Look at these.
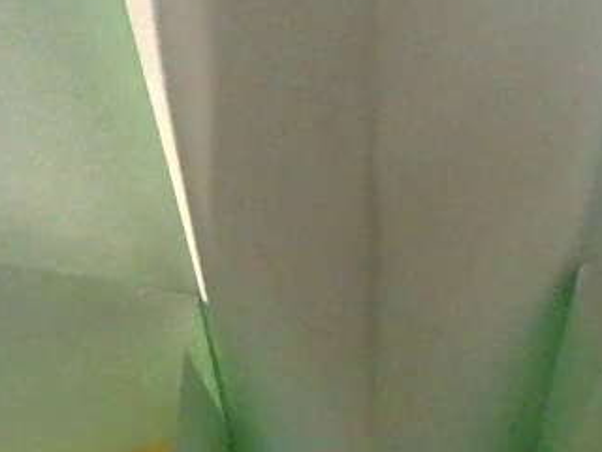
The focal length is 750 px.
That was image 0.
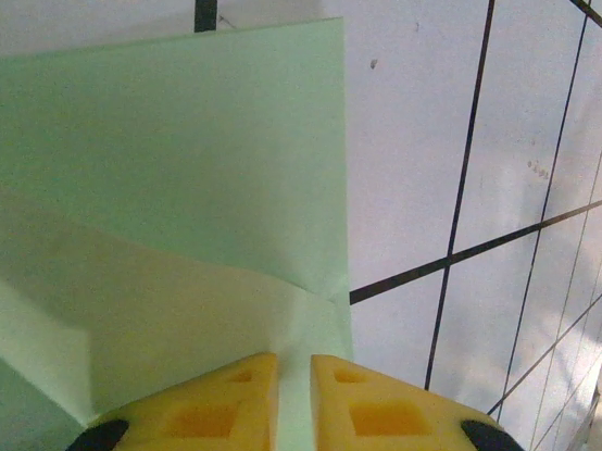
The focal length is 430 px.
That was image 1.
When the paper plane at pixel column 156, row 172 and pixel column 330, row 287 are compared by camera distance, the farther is pixel column 330, row 287.
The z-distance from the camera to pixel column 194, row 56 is 64mm.
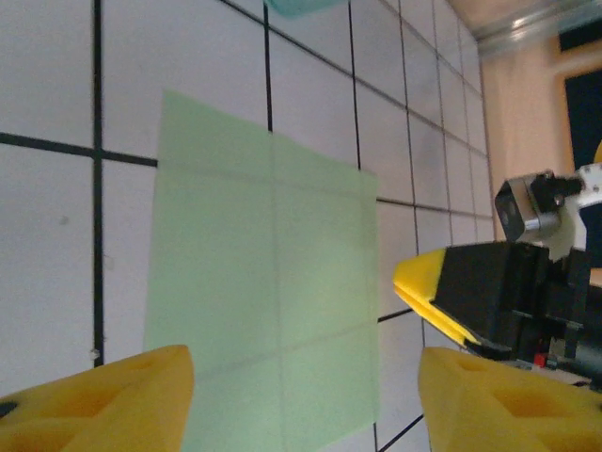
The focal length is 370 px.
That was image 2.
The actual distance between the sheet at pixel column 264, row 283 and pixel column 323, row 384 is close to 85mm.
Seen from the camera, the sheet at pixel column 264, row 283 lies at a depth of 213mm.
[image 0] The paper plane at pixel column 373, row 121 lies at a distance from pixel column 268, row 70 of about 14mm.
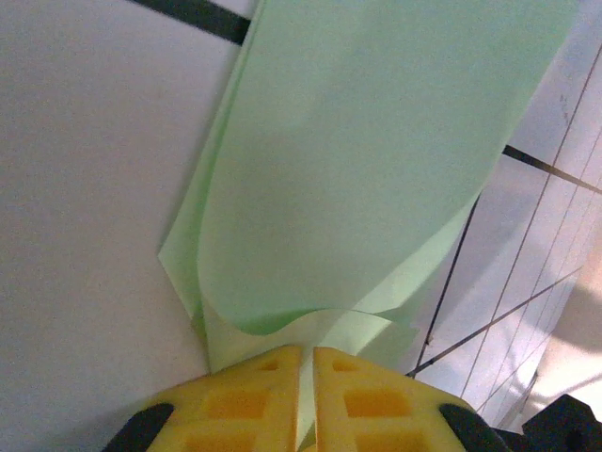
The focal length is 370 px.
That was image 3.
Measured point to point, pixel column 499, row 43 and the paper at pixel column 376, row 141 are 62mm apart.
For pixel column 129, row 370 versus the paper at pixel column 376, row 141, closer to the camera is pixel column 129, row 370.
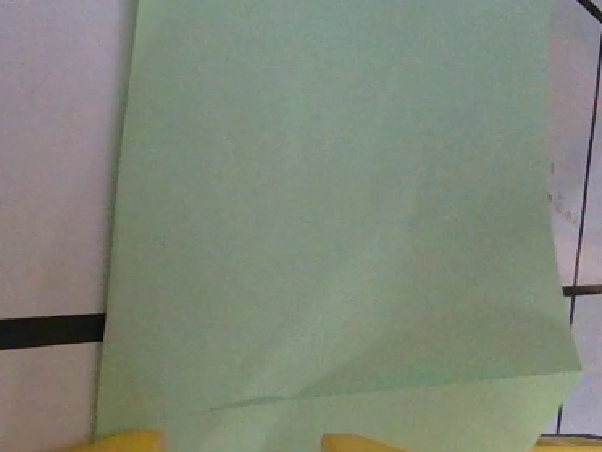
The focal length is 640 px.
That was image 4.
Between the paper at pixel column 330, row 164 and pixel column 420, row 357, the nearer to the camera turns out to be the paper at pixel column 330, row 164.
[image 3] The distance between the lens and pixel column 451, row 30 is 93mm.
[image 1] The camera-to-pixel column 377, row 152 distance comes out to 105mm.
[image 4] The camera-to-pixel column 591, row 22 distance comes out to 237mm.
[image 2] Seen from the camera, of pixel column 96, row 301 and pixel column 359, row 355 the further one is pixel column 359, row 355.
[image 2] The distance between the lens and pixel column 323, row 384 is 244mm.
